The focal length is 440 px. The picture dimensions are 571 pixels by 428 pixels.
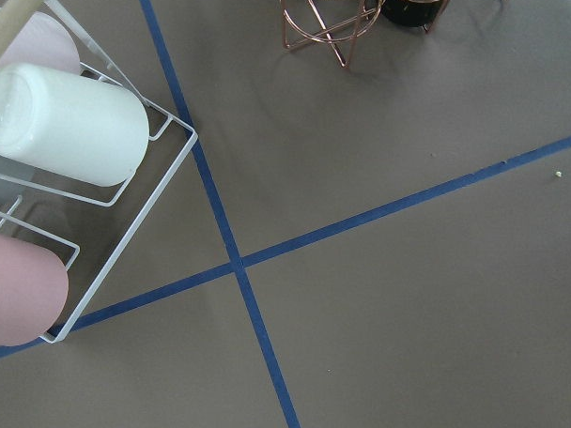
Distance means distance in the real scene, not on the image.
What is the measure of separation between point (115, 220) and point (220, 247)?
0.100 meters

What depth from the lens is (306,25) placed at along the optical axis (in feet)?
1.405

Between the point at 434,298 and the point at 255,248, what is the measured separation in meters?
0.166

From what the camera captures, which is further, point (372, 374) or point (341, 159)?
point (341, 159)

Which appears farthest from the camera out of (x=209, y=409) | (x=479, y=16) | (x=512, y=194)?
(x=479, y=16)

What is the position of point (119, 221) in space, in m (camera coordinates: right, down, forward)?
(-0.152, 0.007, 0.402)

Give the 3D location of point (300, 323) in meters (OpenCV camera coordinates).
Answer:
(0.013, 0.097, 0.387)

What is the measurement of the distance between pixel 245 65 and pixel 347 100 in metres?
0.103

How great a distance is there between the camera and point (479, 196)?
1.317 ft

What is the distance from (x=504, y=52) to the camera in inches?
16.61

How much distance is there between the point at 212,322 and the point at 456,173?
26.2 centimetres

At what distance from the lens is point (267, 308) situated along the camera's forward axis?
39.0 cm

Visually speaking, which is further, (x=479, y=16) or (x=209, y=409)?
(x=479, y=16)

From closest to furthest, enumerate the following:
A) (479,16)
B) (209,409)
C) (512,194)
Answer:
1. (209,409)
2. (512,194)
3. (479,16)

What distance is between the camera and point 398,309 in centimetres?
38.8

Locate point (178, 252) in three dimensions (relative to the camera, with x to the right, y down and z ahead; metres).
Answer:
(-0.097, 0.035, 0.398)

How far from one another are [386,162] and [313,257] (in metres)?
0.112

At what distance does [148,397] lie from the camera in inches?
14.94

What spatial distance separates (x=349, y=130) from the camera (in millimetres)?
413

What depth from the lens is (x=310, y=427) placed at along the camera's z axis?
0.374 m

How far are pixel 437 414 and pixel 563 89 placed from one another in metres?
0.325

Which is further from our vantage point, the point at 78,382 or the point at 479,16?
the point at 479,16

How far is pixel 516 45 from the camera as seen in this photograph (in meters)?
0.423
